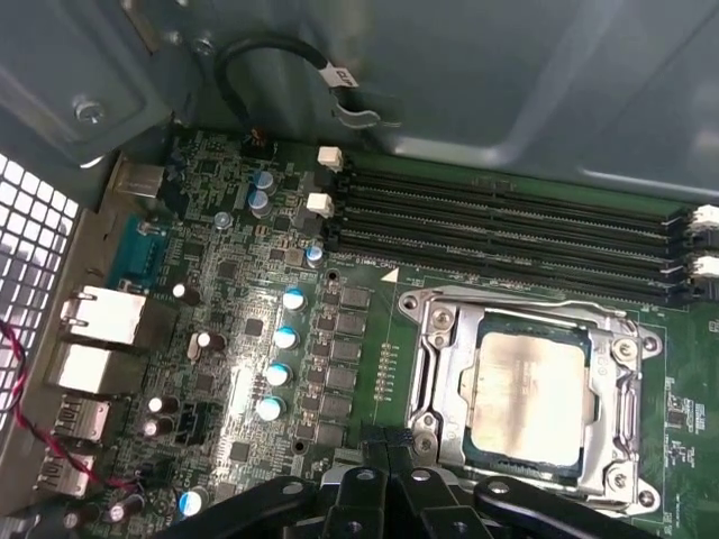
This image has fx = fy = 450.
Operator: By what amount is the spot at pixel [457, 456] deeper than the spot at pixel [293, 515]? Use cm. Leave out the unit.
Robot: 5.5
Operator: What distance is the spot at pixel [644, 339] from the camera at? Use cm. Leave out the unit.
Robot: 17.3
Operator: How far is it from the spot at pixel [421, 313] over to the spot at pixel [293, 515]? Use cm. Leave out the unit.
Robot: 9.2
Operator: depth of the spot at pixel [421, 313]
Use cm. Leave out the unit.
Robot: 17.6
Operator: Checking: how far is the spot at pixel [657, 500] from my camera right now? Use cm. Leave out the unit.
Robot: 15.9
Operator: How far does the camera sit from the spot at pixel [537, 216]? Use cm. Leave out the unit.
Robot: 18.5
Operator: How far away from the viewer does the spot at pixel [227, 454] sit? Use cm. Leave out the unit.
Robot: 16.6
